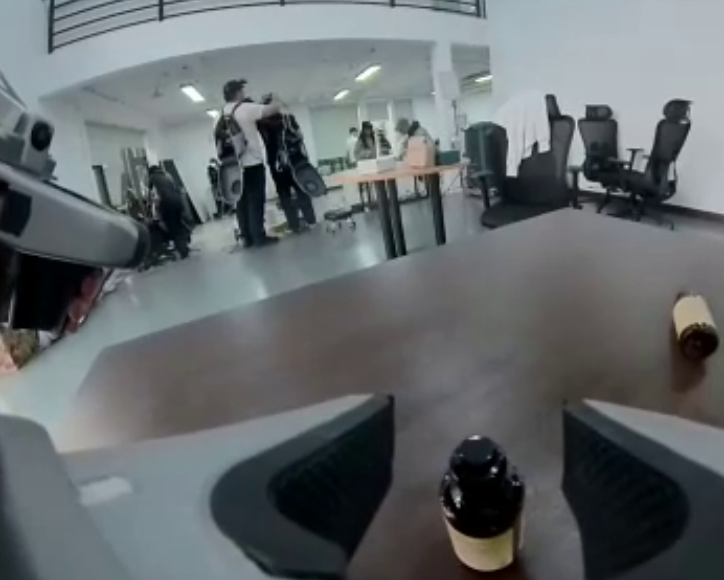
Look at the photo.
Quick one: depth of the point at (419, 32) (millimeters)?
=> ~3358 mm
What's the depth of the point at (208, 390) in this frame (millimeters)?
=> ~287 mm
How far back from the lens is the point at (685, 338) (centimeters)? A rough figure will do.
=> ~15 cm
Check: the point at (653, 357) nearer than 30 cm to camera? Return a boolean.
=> true
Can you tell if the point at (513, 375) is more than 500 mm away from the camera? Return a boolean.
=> false
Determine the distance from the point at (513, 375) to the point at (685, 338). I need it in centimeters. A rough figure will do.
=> ~14 cm
